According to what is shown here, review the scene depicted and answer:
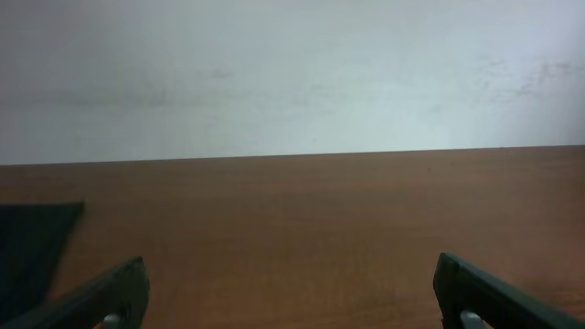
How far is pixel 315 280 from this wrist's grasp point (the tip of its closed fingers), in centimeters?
27.7

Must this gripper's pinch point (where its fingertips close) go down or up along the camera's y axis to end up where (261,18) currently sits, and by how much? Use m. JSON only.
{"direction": "up", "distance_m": 0.294}

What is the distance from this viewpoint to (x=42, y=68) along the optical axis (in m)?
0.52

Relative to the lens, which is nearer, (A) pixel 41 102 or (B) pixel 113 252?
(B) pixel 113 252

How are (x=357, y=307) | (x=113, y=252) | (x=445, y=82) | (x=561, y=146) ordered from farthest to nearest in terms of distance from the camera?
(x=561, y=146), (x=445, y=82), (x=113, y=252), (x=357, y=307)

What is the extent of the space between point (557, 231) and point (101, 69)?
0.80 m

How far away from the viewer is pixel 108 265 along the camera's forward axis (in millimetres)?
361

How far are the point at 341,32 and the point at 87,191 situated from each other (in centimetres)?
53.5

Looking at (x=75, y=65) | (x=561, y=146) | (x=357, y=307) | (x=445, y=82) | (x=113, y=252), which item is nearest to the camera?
(x=357, y=307)

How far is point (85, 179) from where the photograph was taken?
542 millimetres

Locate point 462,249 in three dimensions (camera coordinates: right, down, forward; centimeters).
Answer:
(23.1, 11.4, 40.2)

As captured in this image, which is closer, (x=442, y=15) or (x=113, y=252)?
(x=113, y=252)

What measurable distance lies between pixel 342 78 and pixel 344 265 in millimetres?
371

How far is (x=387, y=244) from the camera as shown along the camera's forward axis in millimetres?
409

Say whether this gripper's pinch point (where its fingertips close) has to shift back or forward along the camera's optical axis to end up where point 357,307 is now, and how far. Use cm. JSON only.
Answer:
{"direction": "forward", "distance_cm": 22.4}

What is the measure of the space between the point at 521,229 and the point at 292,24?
501 millimetres

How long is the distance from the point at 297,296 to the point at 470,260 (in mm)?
233

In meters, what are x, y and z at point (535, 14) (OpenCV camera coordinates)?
(0.472, -0.295, 0.574)

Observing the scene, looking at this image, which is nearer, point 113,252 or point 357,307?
point 357,307

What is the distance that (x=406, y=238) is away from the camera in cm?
41.9

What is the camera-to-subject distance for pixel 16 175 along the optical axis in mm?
549

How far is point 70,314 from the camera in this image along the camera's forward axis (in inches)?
2.48

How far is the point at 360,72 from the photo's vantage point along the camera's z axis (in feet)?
1.93

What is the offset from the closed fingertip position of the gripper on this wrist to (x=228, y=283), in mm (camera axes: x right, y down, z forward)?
(-74, 103, 245)

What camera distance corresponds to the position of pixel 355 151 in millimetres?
668

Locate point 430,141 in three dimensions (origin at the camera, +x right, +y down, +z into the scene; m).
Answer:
(0.316, -0.055, 0.681)

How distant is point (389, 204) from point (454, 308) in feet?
1.40
